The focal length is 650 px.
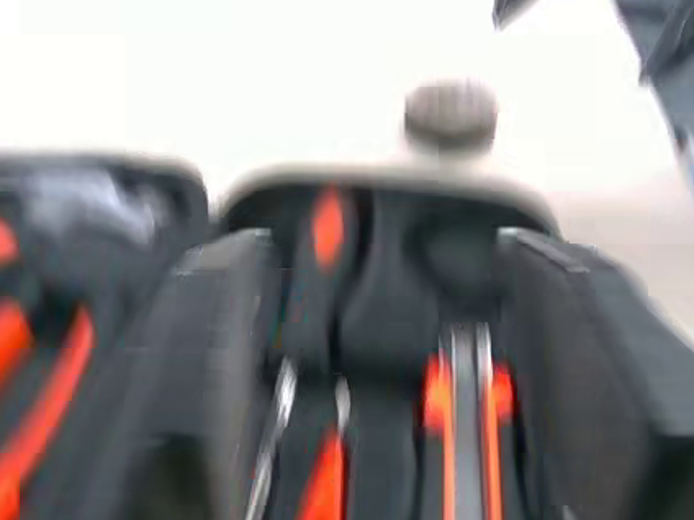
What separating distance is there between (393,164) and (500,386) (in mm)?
155

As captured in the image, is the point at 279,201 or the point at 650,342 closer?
the point at 650,342

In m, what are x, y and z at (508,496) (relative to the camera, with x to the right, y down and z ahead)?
(0.047, 0.070, 0.195)

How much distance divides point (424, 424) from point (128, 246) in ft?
0.473

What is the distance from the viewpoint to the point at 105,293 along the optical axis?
25.1 centimetres

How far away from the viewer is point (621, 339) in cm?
6.9

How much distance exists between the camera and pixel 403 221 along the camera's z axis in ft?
0.913

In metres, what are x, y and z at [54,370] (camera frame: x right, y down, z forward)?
(-0.105, 0.040, 0.230)

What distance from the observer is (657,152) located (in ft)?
1.146

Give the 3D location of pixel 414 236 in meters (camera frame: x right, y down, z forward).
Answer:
(0.028, -0.010, 0.275)

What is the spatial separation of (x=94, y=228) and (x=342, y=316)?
0.396 ft

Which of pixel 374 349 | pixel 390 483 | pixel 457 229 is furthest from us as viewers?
pixel 457 229

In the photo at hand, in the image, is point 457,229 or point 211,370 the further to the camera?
point 457,229

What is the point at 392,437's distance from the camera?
0.689ft

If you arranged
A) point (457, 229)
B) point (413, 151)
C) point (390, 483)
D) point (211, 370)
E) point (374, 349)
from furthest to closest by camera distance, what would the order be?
point (413, 151) > point (457, 229) > point (374, 349) > point (390, 483) > point (211, 370)

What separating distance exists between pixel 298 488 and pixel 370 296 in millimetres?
78

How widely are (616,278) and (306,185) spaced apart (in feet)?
0.735

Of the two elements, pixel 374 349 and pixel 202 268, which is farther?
pixel 374 349

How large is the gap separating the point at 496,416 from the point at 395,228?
0.094m

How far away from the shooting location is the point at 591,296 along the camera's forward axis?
74 millimetres

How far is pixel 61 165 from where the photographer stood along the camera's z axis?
0.300 m

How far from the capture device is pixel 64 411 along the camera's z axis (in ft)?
0.689

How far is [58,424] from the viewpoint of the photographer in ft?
0.677
